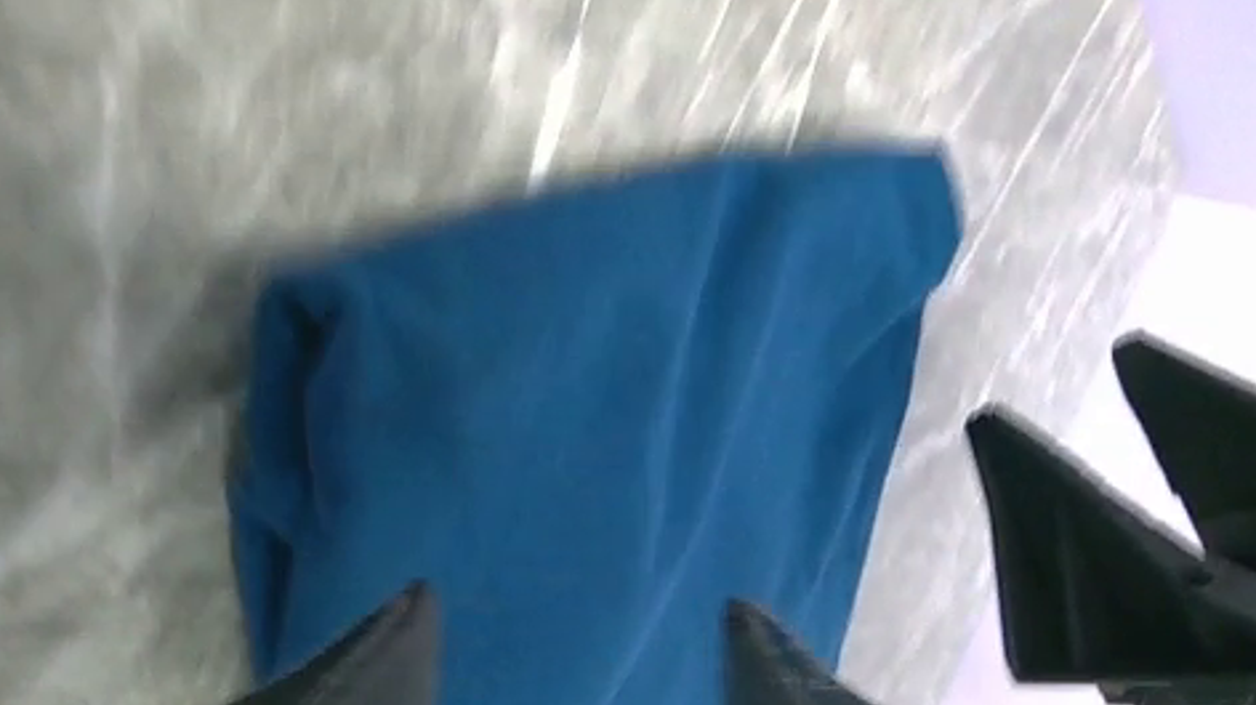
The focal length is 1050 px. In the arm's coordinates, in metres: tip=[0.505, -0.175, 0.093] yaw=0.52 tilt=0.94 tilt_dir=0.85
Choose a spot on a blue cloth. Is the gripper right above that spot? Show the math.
Blue cloth: at (597, 408)
Spot straight below the gripper: (277, 451)
Gap right in the image ≈ 0.069 m
Gap up in the image ≈ -0.016 m (measured in the arm's xy plane; from this camera angle, the point appears above the landing spot)
Image right, in the arm's axes = (cos(yaw), sin(yaw)) = (cos(0.52), sin(0.52)) = (0.868, 0.497)
Image up, in the arm's axes = (-sin(yaw), cos(yaw)) = (-0.497, 0.868)
Move = gap right × image right + gap up × image up = 0.069 × (0.868, 0.497) + (-0.016) × (-0.497, 0.868) = (0.068, 0.020) m
Target = tip + move = (0.505, -0.175) + (0.068, 0.020) = (0.573, -0.155) m
Length of the move = √(0.068² + 0.020²) = 0.071 m
Lined up (within 0.02 m)? 0.071 ≥ 0.02, so no
